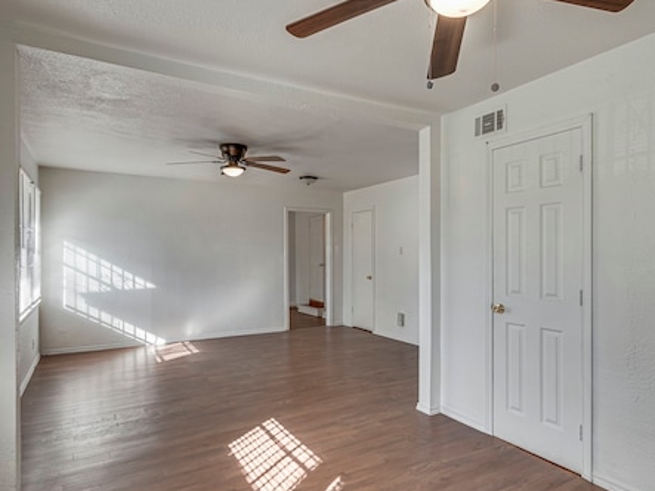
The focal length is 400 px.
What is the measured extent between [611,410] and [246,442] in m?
2.29

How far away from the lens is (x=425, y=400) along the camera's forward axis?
3.25 metres

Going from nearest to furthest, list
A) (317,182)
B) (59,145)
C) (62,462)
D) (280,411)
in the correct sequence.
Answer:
(62,462), (280,411), (59,145), (317,182)

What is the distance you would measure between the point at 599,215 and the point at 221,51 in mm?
2346

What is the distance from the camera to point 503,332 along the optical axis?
9.18 feet

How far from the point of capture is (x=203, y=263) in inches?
238

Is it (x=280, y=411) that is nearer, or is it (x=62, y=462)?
(x=62, y=462)

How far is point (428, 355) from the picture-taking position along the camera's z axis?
3240mm

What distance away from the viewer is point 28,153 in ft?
13.9

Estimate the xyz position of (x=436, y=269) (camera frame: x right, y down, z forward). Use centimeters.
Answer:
(90, 21, 327)

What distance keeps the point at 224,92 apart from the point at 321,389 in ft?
8.96

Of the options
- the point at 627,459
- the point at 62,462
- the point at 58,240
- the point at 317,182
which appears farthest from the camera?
the point at 317,182

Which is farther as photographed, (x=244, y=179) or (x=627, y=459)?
(x=244, y=179)

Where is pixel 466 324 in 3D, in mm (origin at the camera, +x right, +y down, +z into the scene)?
(1081, 618, 3071)

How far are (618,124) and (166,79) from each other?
2.59 meters

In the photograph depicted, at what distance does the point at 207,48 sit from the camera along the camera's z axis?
222 cm

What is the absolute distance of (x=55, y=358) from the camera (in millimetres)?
4917

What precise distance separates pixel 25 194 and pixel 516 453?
481 centimetres

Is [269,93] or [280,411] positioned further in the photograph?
[280,411]

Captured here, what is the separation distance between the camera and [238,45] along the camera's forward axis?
7.20 ft

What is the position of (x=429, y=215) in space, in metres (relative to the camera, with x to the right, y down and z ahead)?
(0.84, -0.24, 3.26)

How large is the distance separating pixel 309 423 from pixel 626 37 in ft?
10.4

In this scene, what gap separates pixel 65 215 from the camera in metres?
5.17
